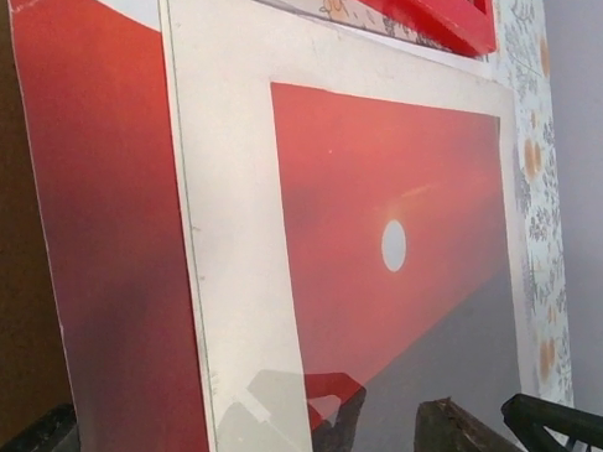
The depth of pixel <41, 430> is 0.07 m.
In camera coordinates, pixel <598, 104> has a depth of 0.68 m.
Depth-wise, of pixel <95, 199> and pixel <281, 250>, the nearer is pixel <95, 199>.
